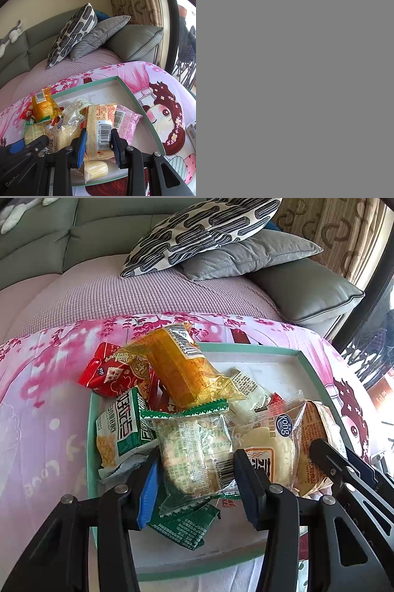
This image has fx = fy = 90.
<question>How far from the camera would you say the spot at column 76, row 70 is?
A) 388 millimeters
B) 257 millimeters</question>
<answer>A</answer>
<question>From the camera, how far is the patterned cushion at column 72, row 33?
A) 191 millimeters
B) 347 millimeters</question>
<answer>B</answer>
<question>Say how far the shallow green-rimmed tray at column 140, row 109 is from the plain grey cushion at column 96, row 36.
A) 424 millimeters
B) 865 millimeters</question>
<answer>A</answer>
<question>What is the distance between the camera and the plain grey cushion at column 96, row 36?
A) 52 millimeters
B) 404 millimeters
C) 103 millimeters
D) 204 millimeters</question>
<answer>B</answer>
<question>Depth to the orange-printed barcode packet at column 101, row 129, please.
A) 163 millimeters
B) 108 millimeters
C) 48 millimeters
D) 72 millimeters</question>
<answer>B</answer>
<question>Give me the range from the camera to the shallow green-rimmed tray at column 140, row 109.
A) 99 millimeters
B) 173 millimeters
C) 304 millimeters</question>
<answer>B</answer>
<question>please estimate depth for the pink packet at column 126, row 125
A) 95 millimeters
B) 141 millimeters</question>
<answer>B</answer>
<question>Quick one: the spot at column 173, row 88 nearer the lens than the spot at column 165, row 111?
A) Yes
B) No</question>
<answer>B</answer>
